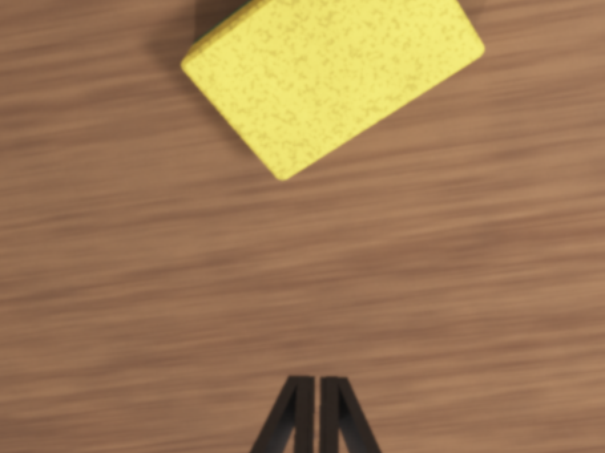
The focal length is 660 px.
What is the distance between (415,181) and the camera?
336 millimetres

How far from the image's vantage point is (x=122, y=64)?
12.20 inches

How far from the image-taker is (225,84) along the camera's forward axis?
28.3 centimetres

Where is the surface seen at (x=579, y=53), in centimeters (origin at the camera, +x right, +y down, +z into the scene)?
(12.6, -7.9, 29.5)

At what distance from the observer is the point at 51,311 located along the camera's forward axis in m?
0.397

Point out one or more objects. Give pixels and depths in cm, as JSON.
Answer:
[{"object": "sponge", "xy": [334, 43], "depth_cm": 27.0}]

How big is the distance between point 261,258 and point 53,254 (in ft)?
0.377

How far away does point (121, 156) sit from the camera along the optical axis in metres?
0.337

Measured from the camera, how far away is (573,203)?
338 mm

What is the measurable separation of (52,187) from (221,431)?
200 mm

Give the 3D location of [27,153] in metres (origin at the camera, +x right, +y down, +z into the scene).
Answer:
(-0.138, -0.037, 0.339)

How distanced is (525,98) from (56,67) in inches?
8.71

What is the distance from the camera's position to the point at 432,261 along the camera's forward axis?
36.3cm

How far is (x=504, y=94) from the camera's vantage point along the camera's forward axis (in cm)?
30.8
